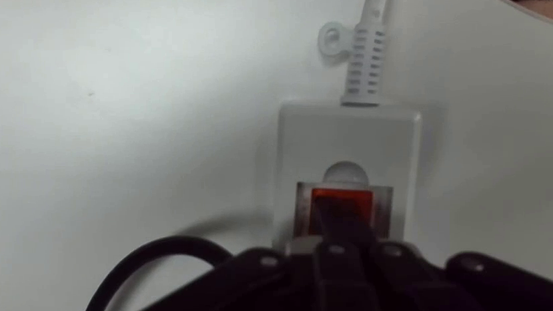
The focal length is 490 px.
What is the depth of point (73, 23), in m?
0.205
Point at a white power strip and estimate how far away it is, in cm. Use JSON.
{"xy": [345, 147], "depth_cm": 16.8}
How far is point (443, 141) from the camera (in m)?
0.202
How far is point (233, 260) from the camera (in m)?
0.122
